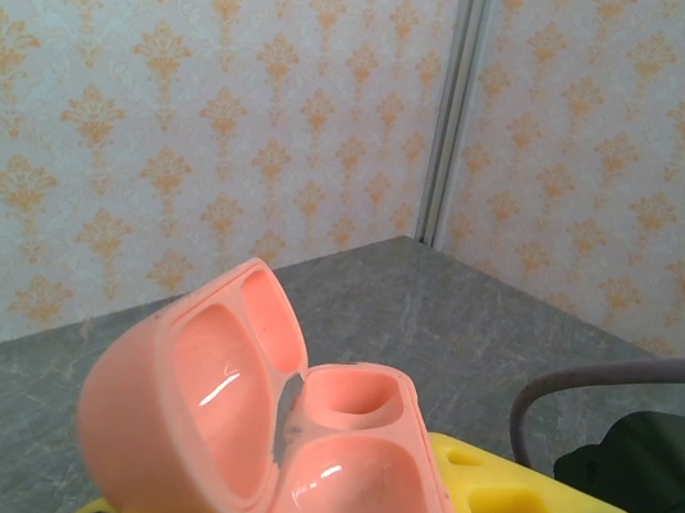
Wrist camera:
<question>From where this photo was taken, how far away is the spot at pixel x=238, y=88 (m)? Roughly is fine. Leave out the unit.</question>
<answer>0.59</answer>
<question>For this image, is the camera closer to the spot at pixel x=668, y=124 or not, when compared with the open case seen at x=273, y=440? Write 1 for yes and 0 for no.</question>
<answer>0</answer>
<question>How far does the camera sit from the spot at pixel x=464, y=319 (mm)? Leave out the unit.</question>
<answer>663</answer>
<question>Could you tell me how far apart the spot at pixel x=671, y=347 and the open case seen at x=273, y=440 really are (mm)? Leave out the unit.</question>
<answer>773</answer>
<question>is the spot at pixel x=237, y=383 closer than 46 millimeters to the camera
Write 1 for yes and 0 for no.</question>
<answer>0</answer>
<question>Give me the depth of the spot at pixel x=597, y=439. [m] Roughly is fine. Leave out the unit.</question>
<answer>0.48</answer>
